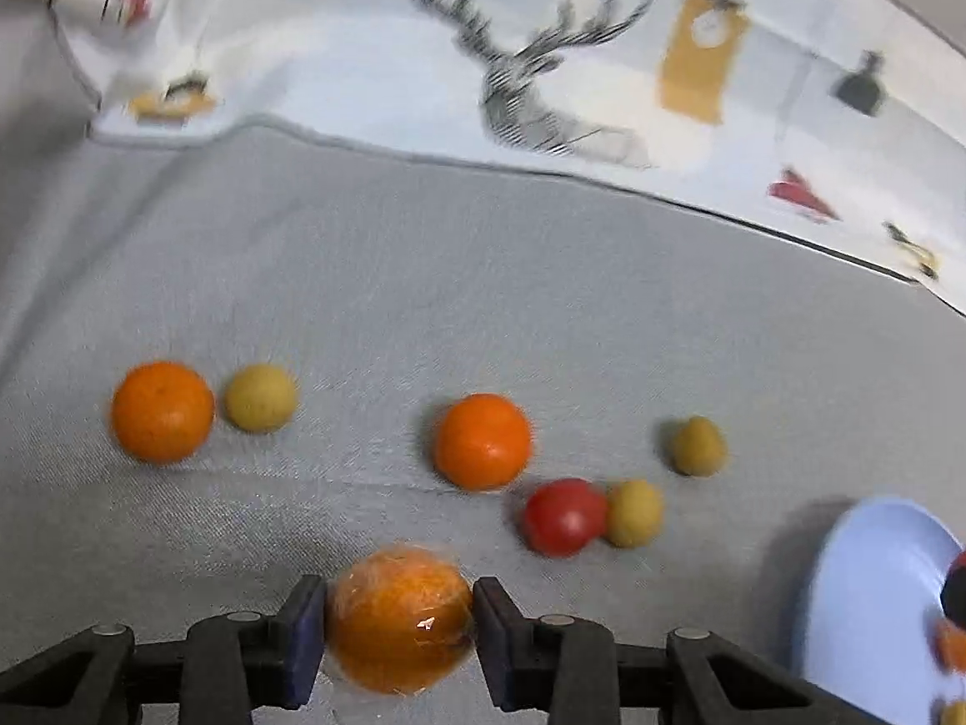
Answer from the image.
Query: If the plastic-wrapped orange at [400, 622] tows the small yellow-green fruit at [633, 514] behind it, which way is the pair heading in the image, left or right?
Result: Left
Query: Which direction, left or right, would you tug the grey cloth at [296, 284] to get it nearer the middle of the image?
Result: Right
Query: If I tell someone to run a cable straight from the camera to one object, which needs less cable, the plastic-wrapped orange at [400, 622] or the pale yellow fruit at [260, 397]?
Result: The plastic-wrapped orange
Query: If the plastic-wrapped orange at [400, 622] is tapped gently on its right side as the camera sees it, so it shifts a bit, are the red tomato at [563, 518] and the plastic-wrapped orange at [400, 622] closer together or further apart afterwards?
Result: Further apart
Query: To make the pale yellow fruit at [260, 397] as far from the camera as the plastic-wrapped orange at [400, 622], which way would the pale yellow fruit at [260, 397] need to move, toward the camera or away from the camera?
Result: Toward the camera
Query: In a selfie-style mirrored version of this photo, is the grey cloth at [296, 284] on the left side?
Result: No
